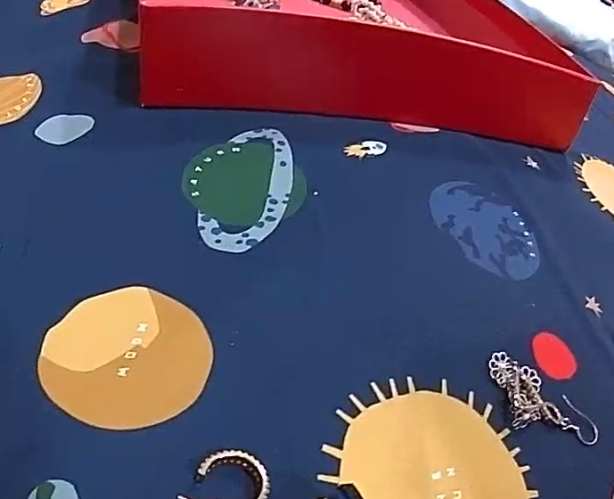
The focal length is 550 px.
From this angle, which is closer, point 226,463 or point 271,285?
point 226,463

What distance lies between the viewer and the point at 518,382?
6.38 inches

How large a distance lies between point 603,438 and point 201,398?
13.6 centimetres

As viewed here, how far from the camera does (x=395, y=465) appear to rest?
13.4cm

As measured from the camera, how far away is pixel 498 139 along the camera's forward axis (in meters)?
0.286

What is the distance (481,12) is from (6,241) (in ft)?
1.162

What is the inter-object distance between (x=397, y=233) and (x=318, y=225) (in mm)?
31

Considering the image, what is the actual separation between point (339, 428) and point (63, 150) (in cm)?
14.5

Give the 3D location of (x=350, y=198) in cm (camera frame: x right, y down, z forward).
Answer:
(1.7, -2.0, 21.0)

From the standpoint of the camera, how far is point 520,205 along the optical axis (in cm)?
24.2

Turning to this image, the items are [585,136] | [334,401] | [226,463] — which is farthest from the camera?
[585,136]

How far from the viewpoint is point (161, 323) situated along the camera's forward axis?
0.147 m

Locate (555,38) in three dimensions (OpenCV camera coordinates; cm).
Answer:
(27.5, -22.7, 51.2)

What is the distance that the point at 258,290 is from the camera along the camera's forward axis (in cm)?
16.5

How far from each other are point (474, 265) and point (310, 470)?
108 millimetres

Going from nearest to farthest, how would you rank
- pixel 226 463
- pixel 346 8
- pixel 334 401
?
pixel 226 463 → pixel 334 401 → pixel 346 8

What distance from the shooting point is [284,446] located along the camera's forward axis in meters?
0.130

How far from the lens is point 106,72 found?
0.810 feet

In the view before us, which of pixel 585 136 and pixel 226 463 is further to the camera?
pixel 585 136

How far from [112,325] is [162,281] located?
2.2 cm

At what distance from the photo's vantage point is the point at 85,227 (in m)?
0.167

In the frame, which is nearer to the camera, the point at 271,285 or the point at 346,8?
the point at 271,285

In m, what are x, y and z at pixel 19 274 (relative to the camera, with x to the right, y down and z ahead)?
(-0.085, 0.006, 0.147)
